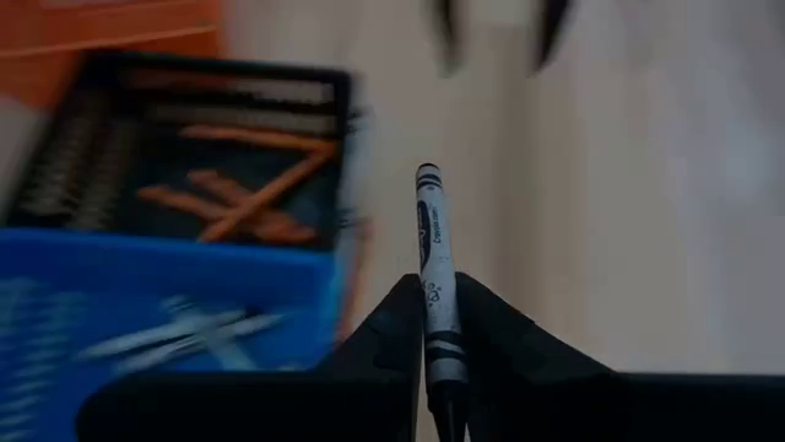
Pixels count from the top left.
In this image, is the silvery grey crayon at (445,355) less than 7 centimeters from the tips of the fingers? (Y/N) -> Y.
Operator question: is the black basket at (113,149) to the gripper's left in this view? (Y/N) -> Y.
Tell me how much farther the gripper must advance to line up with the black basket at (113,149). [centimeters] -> About 13.9 centimeters.
